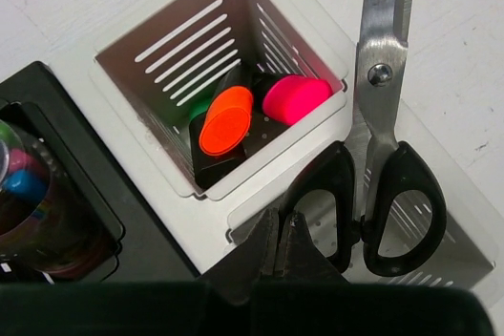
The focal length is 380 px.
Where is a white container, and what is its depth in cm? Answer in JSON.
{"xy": [239, 7], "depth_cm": 19.3}
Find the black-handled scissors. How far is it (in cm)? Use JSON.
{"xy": [397, 169], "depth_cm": 12.8}
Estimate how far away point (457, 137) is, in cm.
28.8
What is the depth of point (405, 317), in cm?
3.2
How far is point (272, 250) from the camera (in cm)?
10.2
